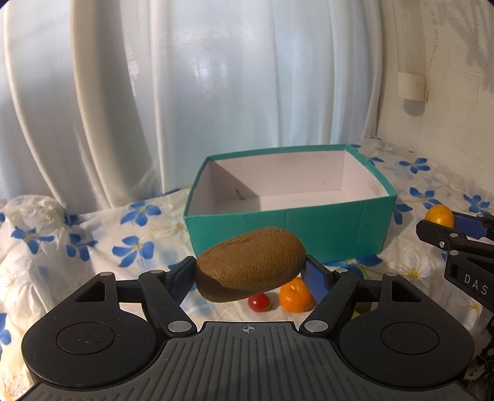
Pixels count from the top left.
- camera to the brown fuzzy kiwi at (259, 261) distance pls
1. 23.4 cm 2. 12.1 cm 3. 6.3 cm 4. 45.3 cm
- 2.
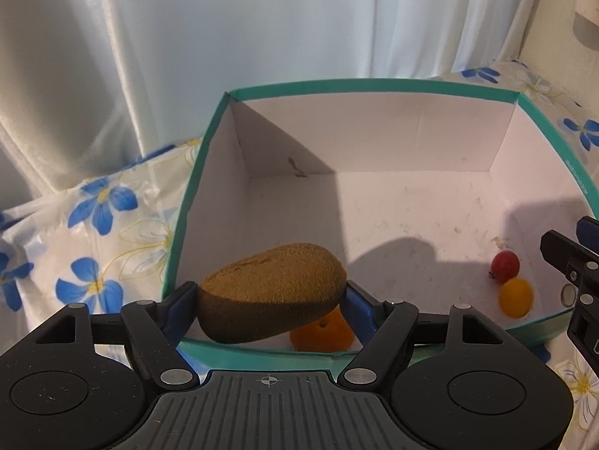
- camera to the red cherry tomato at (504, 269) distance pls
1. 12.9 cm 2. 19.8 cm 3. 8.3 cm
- 2.
